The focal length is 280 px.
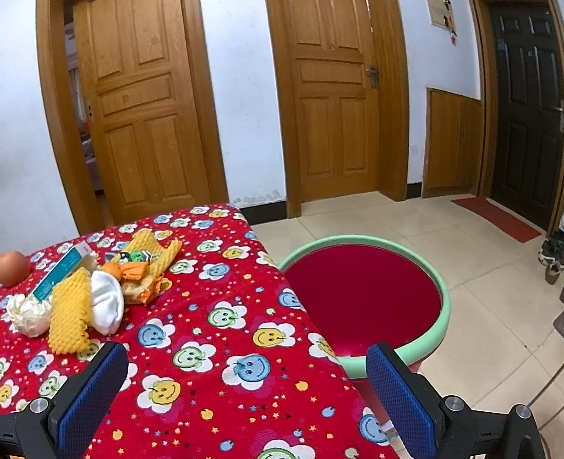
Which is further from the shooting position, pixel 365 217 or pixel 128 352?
pixel 365 217

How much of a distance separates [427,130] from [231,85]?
145.4 cm

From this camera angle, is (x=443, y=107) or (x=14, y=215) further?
(x=443, y=107)

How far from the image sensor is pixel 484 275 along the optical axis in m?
1.158

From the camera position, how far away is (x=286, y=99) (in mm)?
1526

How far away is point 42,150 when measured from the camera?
114.7cm

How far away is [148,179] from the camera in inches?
67.85

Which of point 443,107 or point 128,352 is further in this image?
point 443,107

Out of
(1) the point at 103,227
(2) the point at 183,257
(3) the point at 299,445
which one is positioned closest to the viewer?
(3) the point at 299,445

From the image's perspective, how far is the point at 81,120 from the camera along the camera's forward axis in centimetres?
154.9

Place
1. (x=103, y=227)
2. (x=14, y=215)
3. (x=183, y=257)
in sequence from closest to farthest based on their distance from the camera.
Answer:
(x=183, y=257) < (x=14, y=215) < (x=103, y=227)

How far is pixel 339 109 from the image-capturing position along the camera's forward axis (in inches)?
73.70

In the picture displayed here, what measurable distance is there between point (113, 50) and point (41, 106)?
0.600 m

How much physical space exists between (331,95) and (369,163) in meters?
0.620

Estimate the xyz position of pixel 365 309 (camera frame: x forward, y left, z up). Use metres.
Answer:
(0.463, -0.148, -0.134)

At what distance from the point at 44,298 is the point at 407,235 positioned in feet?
5.494

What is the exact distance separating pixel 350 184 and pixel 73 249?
6.783 feet

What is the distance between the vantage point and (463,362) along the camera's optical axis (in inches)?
28.98

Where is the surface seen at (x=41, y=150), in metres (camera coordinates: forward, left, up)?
(1.145, 1.349, 0.515)

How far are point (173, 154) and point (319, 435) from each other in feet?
5.881

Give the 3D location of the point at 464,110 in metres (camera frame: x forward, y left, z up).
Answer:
(1.846, -1.531, 1.019)

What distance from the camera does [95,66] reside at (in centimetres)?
133.8

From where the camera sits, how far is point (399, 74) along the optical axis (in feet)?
5.359
